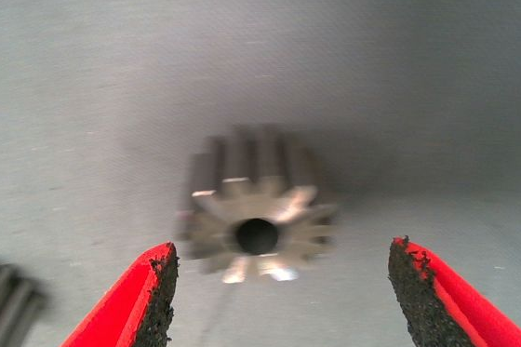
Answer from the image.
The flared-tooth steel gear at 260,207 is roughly 3.7 cm across.
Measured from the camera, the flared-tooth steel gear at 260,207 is 8.9 cm away.
